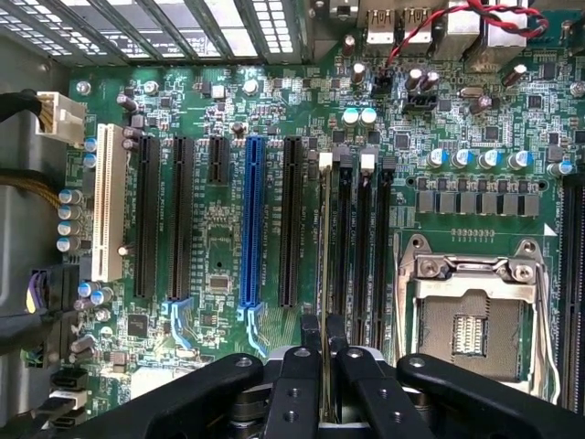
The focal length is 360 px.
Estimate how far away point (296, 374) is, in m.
0.096
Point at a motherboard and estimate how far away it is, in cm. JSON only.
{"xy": [272, 196], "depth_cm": 19.8}
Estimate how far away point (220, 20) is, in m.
0.161
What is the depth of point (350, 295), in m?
0.190
